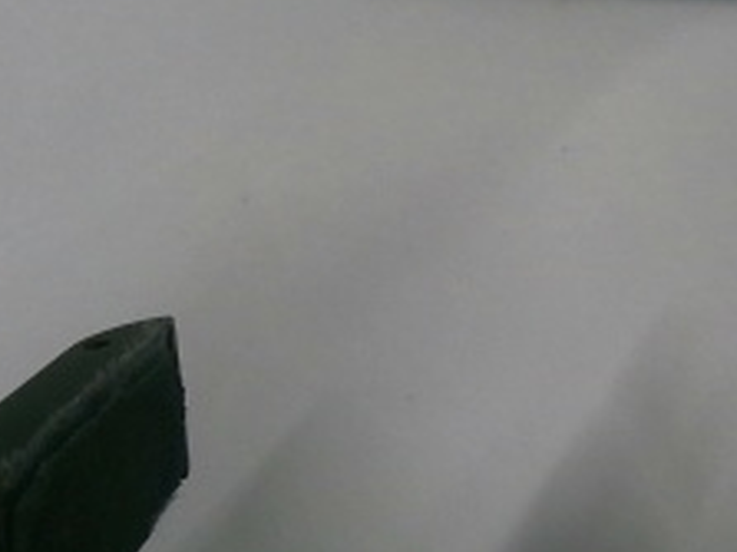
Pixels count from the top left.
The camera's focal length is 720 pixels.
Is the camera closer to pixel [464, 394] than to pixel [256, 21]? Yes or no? Yes.
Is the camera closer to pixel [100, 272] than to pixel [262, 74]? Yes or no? Yes.
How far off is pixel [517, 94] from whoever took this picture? 0.176 meters.
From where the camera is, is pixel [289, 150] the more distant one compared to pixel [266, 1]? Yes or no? No.
